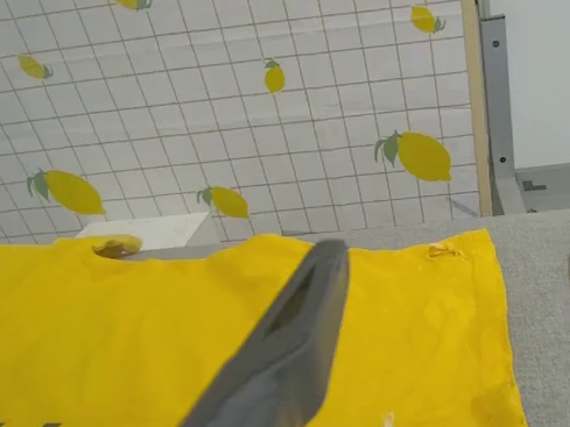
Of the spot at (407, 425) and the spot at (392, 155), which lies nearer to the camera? spot at (407, 425)
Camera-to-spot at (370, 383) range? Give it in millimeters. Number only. 277
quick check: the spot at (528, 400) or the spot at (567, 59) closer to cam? spot at (528, 400)
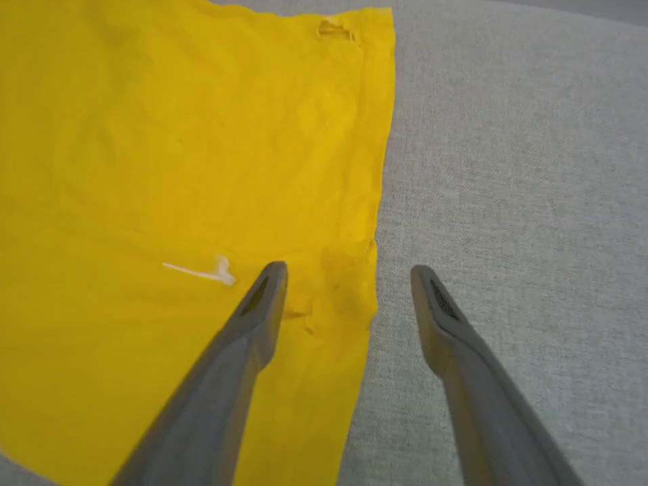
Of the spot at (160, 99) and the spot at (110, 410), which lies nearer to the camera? spot at (110, 410)
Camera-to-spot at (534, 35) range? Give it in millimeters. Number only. 200
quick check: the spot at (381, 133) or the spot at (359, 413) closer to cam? spot at (359, 413)
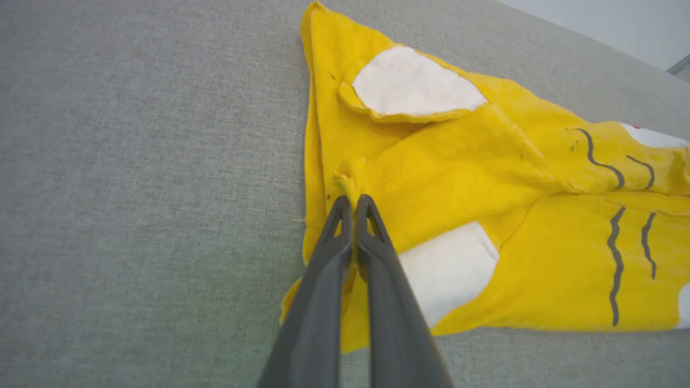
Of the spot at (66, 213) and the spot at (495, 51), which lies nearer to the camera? spot at (66, 213)
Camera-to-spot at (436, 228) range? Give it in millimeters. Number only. 126
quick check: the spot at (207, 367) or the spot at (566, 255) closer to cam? spot at (207, 367)
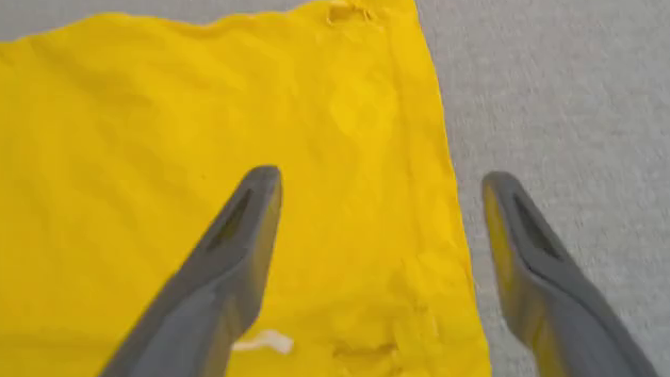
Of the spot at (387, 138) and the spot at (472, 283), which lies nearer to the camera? spot at (472, 283)
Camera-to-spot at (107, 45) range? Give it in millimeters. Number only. 267
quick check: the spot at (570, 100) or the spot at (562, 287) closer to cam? spot at (562, 287)
